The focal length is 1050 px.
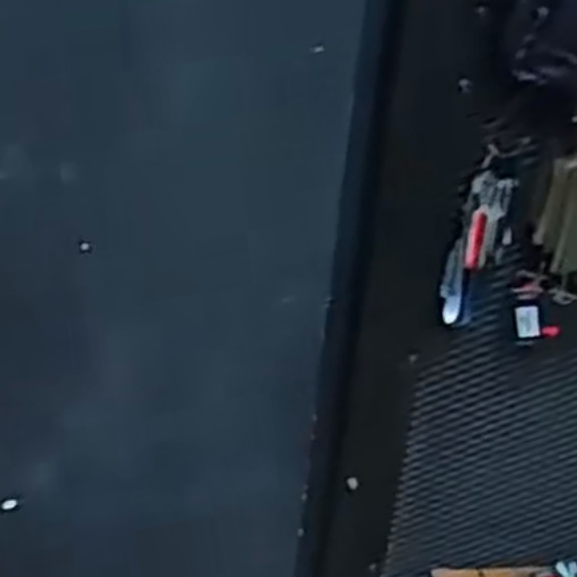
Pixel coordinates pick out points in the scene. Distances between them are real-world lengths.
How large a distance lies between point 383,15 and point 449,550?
84.2cm

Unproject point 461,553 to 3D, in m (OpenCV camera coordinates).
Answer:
(0.264, 0.404, 1.569)

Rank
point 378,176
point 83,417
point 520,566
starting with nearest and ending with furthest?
point 83,417 < point 378,176 < point 520,566

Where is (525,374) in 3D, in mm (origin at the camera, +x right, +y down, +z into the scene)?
(313, 114, 1373)

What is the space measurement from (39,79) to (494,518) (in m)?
1.005

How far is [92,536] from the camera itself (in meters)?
1.103

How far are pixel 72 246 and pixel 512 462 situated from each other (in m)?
0.815

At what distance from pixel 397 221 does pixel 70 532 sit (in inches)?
19.24

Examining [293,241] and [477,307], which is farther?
[477,307]

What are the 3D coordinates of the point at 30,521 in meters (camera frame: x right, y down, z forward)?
(-0.267, 0.241, 1.076)

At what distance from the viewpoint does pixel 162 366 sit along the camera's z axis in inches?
38.77

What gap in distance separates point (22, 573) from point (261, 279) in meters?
0.448

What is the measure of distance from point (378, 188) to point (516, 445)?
50.2 centimetres

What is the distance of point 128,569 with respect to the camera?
1.141 metres

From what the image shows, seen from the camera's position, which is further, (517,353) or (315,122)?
(517,353)

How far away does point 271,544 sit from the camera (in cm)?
114.9

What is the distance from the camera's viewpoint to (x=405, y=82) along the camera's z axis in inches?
42.68

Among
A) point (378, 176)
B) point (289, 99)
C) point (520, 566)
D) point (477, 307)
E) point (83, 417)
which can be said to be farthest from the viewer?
point (520, 566)

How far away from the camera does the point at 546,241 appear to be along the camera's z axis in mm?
1173

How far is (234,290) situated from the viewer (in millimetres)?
933

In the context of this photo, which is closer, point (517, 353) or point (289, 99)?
point (289, 99)

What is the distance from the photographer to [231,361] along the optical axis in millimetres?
986

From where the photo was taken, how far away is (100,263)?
909 millimetres
